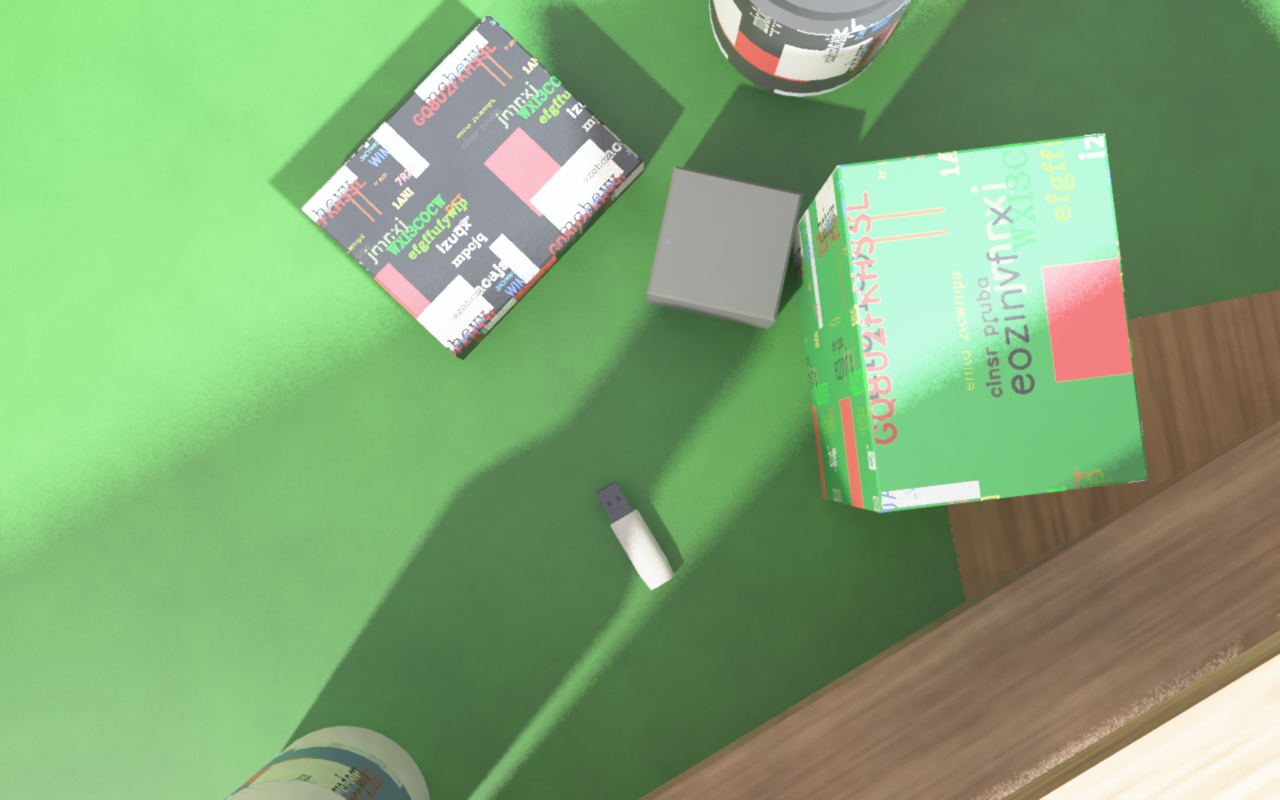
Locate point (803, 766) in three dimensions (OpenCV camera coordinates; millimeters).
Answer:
(55, 123, 677)

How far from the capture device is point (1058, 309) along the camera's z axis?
53.1 cm

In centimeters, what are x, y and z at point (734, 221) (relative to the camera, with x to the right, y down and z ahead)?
(3.1, -5.8, 65.7)

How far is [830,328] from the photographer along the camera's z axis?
1.975 ft

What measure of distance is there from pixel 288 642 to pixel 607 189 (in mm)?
191

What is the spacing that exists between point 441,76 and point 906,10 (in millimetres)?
164

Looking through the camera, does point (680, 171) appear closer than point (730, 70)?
Yes

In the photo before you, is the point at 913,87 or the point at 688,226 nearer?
the point at 688,226

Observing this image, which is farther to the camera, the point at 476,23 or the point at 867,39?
the point at 476,23

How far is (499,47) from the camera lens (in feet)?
2.208

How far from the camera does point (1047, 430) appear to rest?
53.0cm

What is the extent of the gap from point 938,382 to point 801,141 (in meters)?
0.191

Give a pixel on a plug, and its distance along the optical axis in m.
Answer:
[635, 537], 0.687 m

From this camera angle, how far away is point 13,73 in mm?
701

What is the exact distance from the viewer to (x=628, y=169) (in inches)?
26.46

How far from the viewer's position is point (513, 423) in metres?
0.698

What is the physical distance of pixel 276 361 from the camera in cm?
69.8

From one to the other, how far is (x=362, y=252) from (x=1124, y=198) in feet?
0.864
